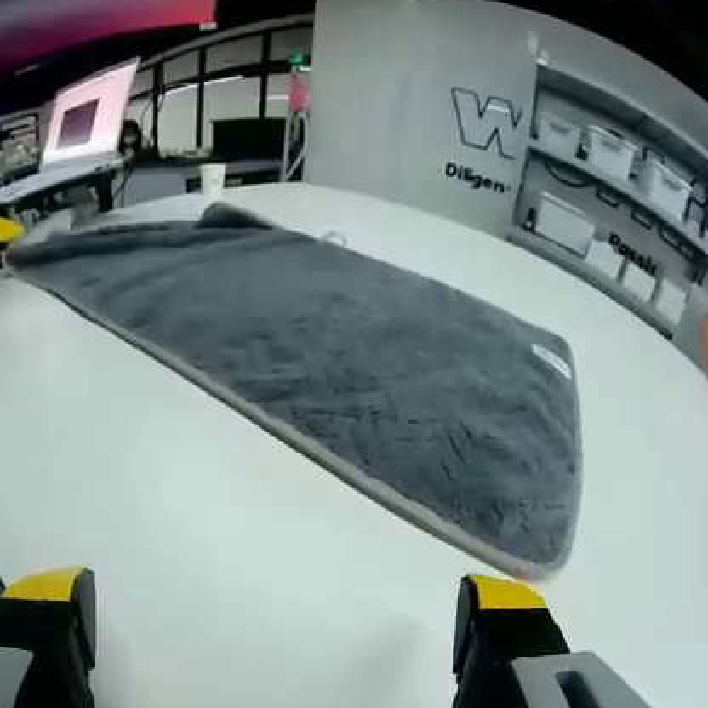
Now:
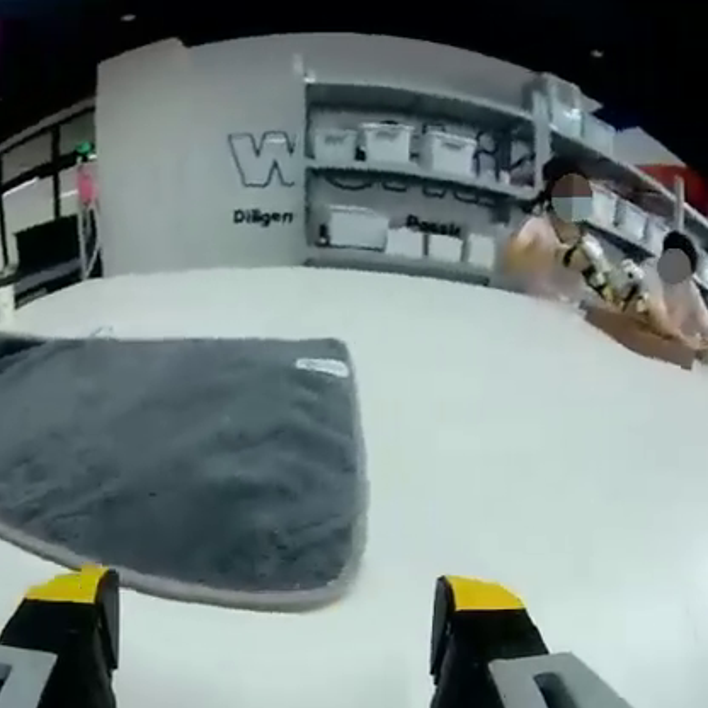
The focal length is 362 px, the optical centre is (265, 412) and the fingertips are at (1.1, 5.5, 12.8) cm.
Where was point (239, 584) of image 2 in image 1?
[487, 538]
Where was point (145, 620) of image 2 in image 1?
[401, 543]
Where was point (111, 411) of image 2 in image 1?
[358, 320]
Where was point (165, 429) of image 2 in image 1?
[419, 361]
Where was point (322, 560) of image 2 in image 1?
[546, 542]
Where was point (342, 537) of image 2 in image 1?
[561, 527]
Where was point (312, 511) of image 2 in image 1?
[545, 495]
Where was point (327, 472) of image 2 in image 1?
[555, 463]
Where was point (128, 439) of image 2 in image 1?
[379, 356]
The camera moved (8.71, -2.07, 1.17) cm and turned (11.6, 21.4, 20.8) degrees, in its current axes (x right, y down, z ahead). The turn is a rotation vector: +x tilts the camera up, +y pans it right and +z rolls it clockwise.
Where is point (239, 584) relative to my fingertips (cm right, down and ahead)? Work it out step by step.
In image 1: (487, 538)
Lens distortion: too large to triangulate
Depth: about 16.1 cm
Right of the camera: about -1.3 cm
Down from the camera: about 8.3 cm
From the fingertips = (right, down, depth) - fingertips = (-1.3, 8.3, 16.1) - (1.1, 5.5, 12.8) = (-2.4, 2.8, 3.3) cm
Would the fingertips close on that exact spot? no
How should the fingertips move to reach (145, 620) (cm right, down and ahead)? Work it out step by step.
In image 1: (401, 543)
Lens distortion: too large to triangulate
Depth: about 14.8 cm
Right of the camera: about -5.9 cm
Down from the camera: about 10.1 cm
From the fingertips = (right, down, depth) - fingertips = (-5.9, 10.1, 14.8) - (1.1, 5.5, 12.8) = (-7.0, 4.6, 2.0) cm
Would the fingertips close on that exact spot? no
